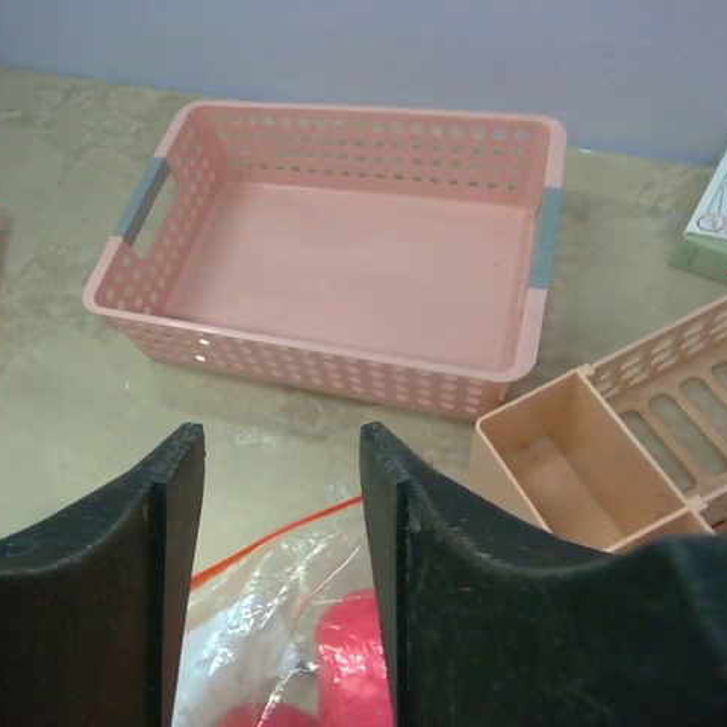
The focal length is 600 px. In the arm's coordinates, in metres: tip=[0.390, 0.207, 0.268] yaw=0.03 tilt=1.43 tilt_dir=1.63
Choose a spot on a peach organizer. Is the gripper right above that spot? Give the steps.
Peach organizer: at (344, 250)
Spot straight below the gripper: (371, 603)
Error right in the picture ≈ 0.000 m
Error up in the picture ≈ 0.271 m
Picture right, in the arm's axes = (cos(yaw), sin(yaw)) = (cos(0.03), sin(0.03)) = (1.000, 0.030)
Picture up, in the arm's axes = (-sin(yaw), cos(yaw)) = (-0.030, 1.000)
Move = error right × picture right + error up × picture up = 0.000 × (1.000, 0.030) + 0.271 × (-0.030, 1.000) = (-0.008, 0.271) m
Target = tip + move = (0.390, 0.207) + (-0.008, 0.271) = (0.382, 0.478) m
Distance to move = √((-0.008)² + 0.271²) = 0.271 m
Lined up (within 0.02 m)? 0.271 ≥ 0.02, so no
